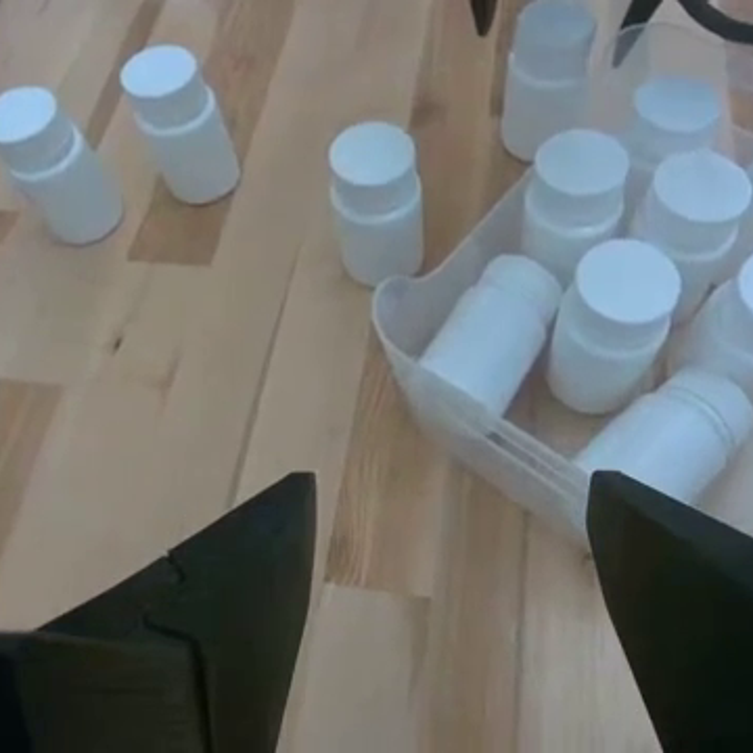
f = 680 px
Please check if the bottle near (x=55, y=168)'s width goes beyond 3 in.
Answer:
no
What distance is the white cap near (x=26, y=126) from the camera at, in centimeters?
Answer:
In camera coordinates, the white cap near (x=26, y=126) has a depth of 30.0 cm.
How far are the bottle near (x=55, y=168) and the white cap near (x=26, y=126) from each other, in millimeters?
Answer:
The bottle near (x=55, y=168) and the white cap near (x=26, y=126) are 21 mm apart.
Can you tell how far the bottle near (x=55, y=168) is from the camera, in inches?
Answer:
The bottle near (x=55, y=168) appears at a camera distance of 12.4 in.
